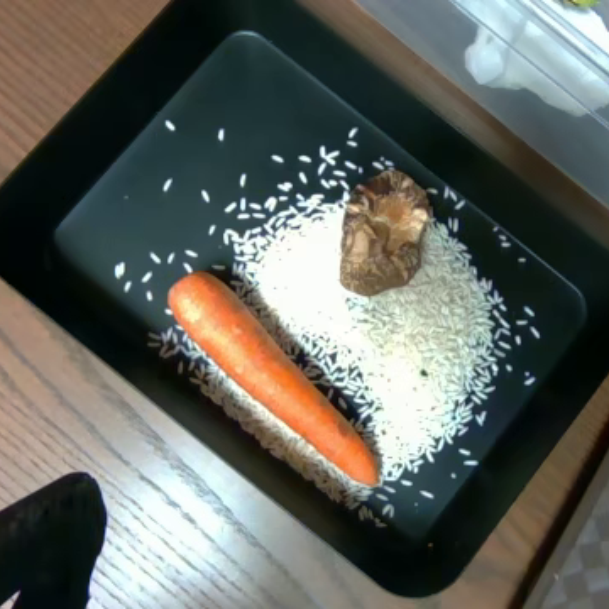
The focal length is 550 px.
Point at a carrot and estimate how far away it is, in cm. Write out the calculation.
Pixel: (215, 318)
Endpoints: (180, 279), (358, 481)
Span in the image = sqrt((358 - 180)**2 + (481 - 279)**2) = 269 px
Real span ~ 12.8 cm
Depth = focal length * real span / span in the image = 550 * 12.8 / 269 = 26.2 cm
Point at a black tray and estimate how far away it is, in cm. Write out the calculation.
Pixel: (80, 213)
Endpoints: (90, 92), (542, 458)
Span in the image = sqrt((542 - 90)**2 + (458 - 92)**2) = 582 px
Real span ~ 27.2 cm
Depth = focal length * real span / span in the image = 550 * 27.2 / 582 = 25.7 cm
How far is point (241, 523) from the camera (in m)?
0.278
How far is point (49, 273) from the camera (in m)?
0.280
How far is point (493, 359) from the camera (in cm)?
28.8
